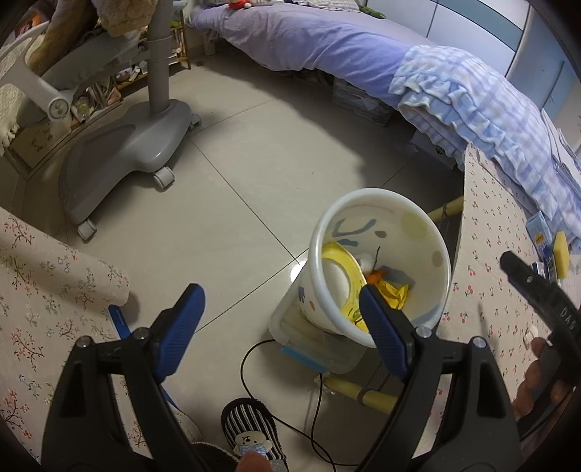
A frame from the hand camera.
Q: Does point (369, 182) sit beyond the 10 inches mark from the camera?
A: Yes.
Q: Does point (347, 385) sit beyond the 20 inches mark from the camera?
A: No.
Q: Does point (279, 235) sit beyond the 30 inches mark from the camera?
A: No.
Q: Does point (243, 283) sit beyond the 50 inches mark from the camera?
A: No.
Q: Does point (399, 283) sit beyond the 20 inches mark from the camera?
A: No.
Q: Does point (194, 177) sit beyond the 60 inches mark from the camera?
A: No.
